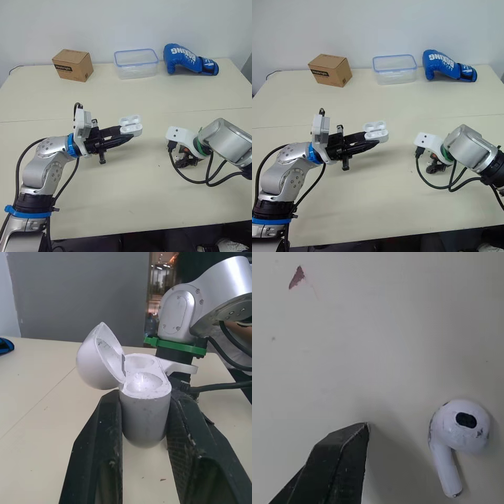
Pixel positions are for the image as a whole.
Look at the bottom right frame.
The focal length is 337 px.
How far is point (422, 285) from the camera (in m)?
0.095
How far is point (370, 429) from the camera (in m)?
0.105
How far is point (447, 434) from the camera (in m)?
0.098
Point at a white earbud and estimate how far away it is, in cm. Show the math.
Pixel: (456, 434)
Edges: (437, 472), (474, 402)
Size in pixels = sqrt((474 - 437)**2 + (472 - 402)**2) = 79 px
True size ~ 2.4 cm
Distance from the camera = focal length * true size / size in pixels = 337 * 2.4 / 79 = 10.2 cm
